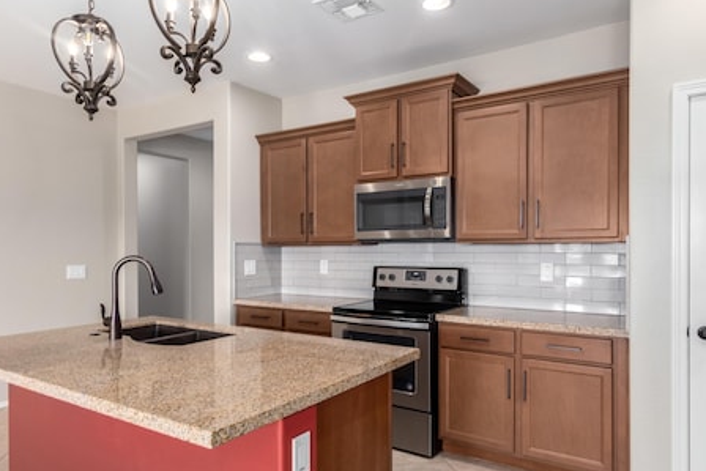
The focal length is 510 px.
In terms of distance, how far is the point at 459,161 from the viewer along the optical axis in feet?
10.9

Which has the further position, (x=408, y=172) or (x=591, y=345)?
(x=408, y=172)

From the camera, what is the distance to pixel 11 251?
3.97 metres

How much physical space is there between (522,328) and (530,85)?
59.8 inches

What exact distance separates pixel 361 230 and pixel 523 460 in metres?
1.80

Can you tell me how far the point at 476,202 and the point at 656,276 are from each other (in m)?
1.13

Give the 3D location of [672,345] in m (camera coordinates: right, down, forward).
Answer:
(1.47, 0.51, 2.37)

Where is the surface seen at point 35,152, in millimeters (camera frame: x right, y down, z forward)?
(-2648, -692, 4152)

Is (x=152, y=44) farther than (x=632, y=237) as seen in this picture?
Yes

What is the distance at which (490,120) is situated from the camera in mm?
3224

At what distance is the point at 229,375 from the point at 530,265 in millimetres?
2406

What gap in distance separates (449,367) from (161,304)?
3.91 meters

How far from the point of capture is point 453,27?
3163 millimetres

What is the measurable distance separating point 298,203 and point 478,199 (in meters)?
1.51

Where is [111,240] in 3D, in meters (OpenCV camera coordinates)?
(-2.29, 0.05, 4.71)

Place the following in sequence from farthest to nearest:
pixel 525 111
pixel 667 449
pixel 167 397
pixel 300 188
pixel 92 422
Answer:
pixel 300 188, pixel 525 111, pixel 667 449, pixel 92 422, pixel 167 397

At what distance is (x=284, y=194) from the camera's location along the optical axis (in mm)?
4206

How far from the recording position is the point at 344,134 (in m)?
3.91

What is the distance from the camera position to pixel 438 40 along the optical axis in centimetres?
334

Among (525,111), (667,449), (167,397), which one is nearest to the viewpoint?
(167,397)

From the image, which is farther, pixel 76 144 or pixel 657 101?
pixel 76 144

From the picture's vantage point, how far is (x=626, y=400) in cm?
253

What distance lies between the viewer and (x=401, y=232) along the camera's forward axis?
138 inches
